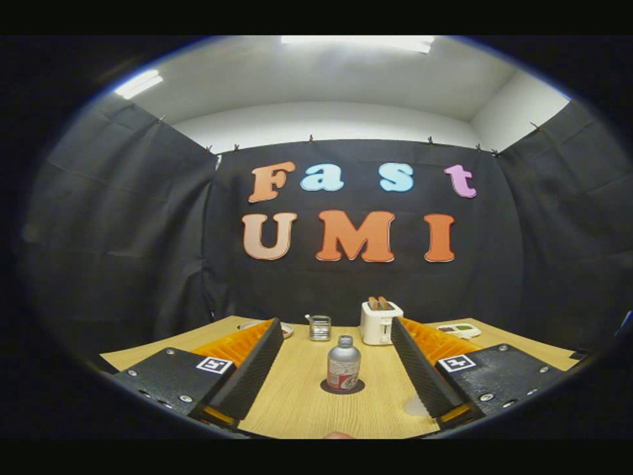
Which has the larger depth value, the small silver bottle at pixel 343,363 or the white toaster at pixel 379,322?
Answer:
The white toaster.
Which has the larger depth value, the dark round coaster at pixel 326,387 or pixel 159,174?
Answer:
Pixel 159,174.
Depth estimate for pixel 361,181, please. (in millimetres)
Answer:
Roughly 1106 millimetres.
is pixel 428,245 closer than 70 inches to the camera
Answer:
Yep.
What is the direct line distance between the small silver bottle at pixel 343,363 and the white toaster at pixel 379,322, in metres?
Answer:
Roughly 0.267 metres.
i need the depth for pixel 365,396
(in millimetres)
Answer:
Roughly 345 millimetres.
